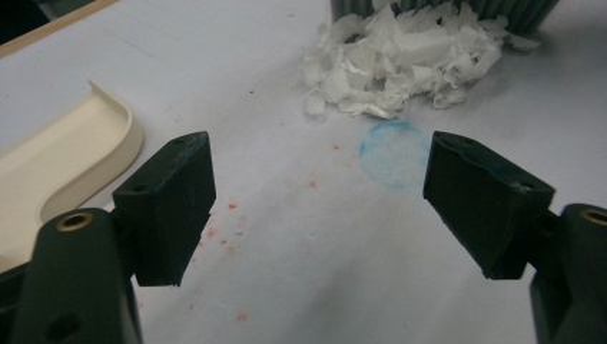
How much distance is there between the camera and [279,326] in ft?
0.425

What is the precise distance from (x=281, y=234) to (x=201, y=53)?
7.61 inches

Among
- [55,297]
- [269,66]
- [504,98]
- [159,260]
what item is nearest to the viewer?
[55,297]

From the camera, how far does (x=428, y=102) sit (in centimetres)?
19.6

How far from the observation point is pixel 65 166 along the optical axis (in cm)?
20.3

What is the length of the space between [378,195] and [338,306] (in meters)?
0.059

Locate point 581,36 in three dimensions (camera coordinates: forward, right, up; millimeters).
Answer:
(216, 196, 95)

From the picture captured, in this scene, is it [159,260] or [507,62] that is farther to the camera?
[507,62]

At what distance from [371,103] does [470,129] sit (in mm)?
60

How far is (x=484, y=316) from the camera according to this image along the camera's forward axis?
12.2 cm

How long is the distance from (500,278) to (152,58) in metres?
0.302

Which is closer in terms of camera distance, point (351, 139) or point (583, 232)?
point (583, 232)

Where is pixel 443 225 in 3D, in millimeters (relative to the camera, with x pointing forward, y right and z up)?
(147, 67, -26)

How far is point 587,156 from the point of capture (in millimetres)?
159

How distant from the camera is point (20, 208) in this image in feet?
0.612

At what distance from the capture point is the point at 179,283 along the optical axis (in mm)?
81

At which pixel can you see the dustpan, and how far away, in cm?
(63, 165), 20.4 cm

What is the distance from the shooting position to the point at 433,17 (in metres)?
0.209
